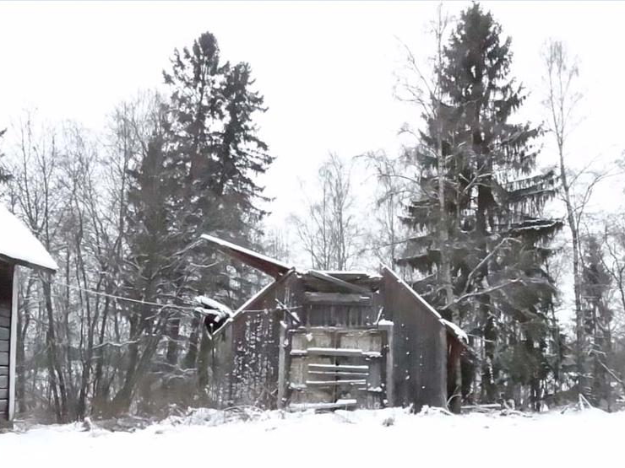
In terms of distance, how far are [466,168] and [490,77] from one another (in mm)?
4138

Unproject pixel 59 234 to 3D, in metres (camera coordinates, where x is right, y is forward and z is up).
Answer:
(-11.60, 30.52, 0.00)

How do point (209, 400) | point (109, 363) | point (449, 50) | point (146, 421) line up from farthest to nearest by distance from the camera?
point (109, 363), point (449, 50), point (209, 400), point (146, 421)

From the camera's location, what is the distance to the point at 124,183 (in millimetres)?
28971

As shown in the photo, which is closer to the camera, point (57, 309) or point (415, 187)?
point (415, 187)

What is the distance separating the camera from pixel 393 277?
1718 cm

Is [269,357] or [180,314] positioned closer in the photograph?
[269,357]

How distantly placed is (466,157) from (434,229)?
285 centimetres

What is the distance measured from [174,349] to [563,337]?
16.1m

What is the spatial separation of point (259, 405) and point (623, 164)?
16741 millimetres

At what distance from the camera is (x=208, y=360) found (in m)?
20.8

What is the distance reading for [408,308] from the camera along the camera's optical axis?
1719cm

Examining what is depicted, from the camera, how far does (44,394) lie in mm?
36066

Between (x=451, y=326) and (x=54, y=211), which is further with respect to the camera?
(x=54, y=211)

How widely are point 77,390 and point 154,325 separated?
498cm

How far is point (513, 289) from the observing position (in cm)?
2205

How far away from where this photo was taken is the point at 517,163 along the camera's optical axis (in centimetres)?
2395

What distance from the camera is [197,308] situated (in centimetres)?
1921

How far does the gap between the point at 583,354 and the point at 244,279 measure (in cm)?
1420

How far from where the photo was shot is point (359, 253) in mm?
23662

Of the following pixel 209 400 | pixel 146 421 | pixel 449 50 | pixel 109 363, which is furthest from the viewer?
pixel 109 363

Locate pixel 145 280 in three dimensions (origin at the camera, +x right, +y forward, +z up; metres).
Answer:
(-6.66, 26.40, -1.86)

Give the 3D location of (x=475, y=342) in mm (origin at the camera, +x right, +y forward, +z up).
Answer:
(6307, 24821, -4204)
